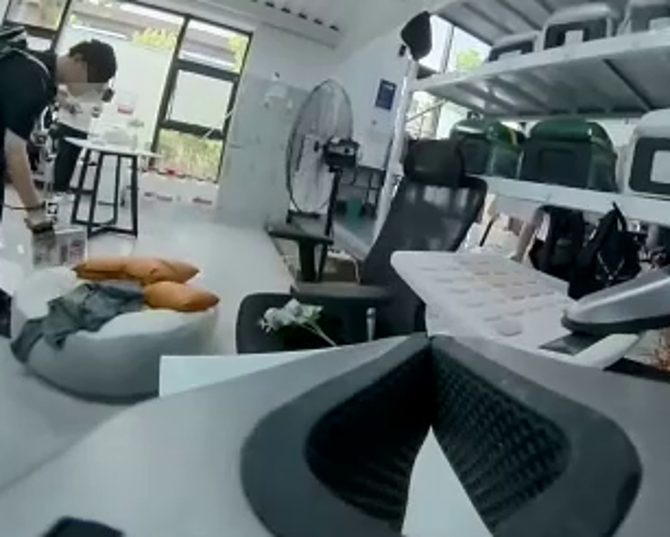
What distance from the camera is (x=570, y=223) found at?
4.774 ft

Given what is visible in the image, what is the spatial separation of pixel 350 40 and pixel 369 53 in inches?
20.71

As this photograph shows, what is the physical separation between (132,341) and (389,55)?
508.6 centimetres

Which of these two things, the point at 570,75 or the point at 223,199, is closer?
the point at 570,75

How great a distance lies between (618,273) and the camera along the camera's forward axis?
1.795 ft

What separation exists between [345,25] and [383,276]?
4.390m

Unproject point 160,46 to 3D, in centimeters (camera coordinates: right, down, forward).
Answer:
(-247.3, -270.0, 364.7)

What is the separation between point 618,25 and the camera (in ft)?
1.874

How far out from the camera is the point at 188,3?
348.5cm

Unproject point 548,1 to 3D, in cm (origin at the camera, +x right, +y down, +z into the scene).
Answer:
(87.1, -111.7, 89.3)

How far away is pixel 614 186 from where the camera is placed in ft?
2.487

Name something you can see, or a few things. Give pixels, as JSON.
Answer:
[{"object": "calculator", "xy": [481, 300]}]

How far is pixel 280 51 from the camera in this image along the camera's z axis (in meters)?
3.980

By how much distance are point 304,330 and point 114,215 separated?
301.7cm

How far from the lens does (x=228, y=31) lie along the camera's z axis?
386.8 centimetres

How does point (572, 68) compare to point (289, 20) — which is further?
point (289, 20)

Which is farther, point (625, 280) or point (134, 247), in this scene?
point (134, 247)

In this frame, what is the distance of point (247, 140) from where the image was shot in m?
3.909
